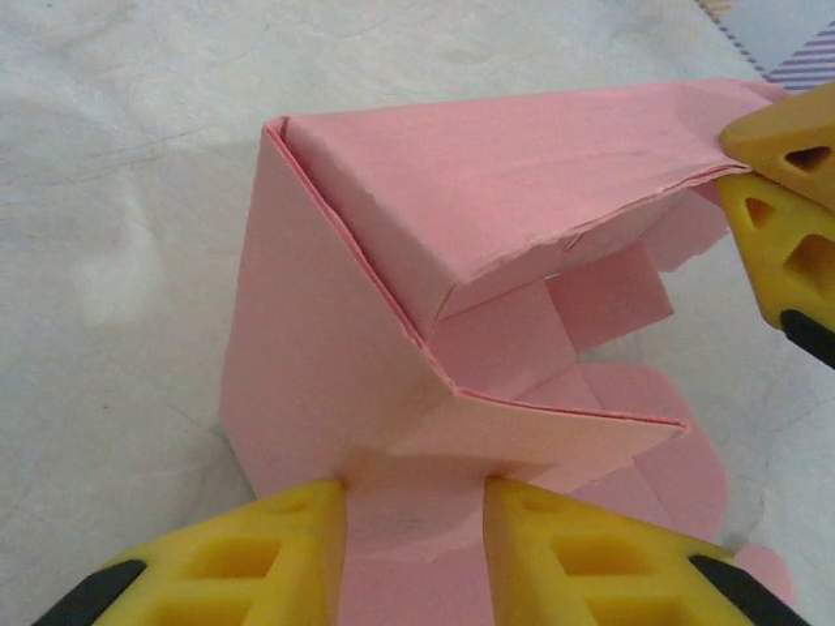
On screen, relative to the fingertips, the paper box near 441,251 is higher.
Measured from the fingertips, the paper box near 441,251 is 2.1 inches away.
